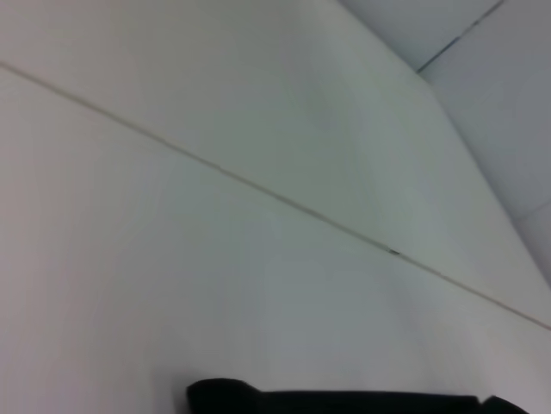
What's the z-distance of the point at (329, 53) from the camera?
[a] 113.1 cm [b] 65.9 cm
b
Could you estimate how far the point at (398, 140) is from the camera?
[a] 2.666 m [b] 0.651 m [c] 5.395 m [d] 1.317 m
b
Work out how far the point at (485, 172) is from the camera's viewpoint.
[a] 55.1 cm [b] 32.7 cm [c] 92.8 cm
c
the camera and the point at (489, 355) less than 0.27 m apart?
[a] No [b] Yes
a
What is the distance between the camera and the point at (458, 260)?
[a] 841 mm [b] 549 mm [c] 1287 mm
b
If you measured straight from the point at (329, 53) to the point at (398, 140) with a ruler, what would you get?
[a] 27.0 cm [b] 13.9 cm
b
